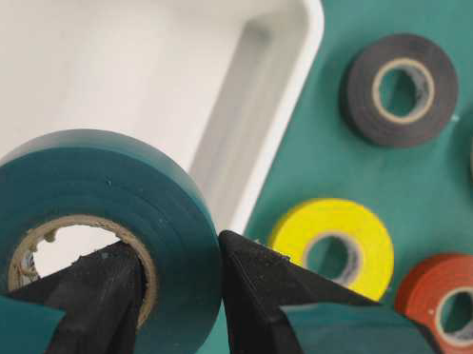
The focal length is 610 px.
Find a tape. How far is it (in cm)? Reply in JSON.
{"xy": [317, 219], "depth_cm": 37.2}
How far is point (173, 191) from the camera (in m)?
0.142
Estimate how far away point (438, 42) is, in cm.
38.4
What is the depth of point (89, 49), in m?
0.375
